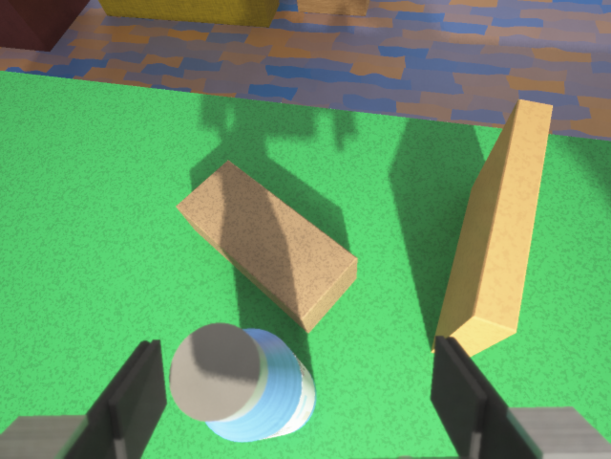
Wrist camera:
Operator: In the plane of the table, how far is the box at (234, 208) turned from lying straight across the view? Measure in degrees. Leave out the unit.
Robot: 42
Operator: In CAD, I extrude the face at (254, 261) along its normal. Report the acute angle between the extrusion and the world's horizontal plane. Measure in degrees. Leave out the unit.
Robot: 90
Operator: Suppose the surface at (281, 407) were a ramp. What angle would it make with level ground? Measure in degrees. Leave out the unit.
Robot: 72
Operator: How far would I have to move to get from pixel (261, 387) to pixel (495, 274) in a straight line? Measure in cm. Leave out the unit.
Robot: 12
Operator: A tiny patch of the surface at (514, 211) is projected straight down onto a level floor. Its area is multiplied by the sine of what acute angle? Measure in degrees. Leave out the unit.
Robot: 90
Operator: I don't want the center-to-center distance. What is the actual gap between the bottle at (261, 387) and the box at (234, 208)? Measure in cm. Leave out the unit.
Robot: 2
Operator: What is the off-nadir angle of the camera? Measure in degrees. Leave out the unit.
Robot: 28
